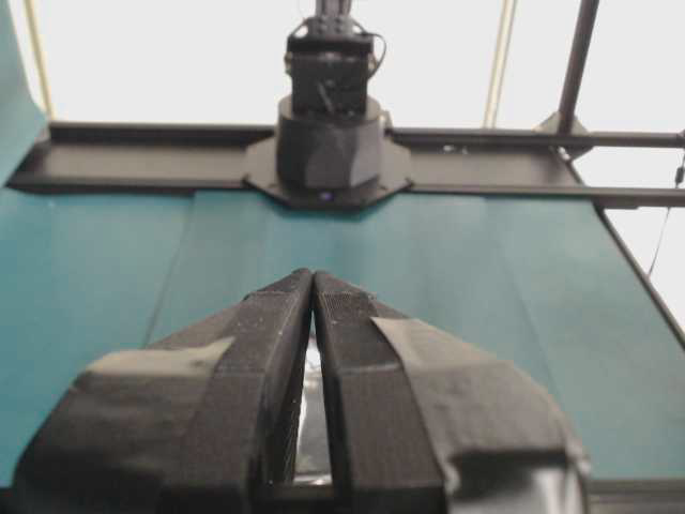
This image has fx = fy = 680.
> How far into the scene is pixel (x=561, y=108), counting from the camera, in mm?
~883 mm.
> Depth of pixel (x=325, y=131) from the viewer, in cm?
~72.8 cm.
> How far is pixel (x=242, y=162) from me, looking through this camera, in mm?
~859 mm.
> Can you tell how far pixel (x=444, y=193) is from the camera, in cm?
~78.5 cm.
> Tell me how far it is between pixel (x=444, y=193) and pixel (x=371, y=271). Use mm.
~187 mm.
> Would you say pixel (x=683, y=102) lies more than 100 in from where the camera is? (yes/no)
No.
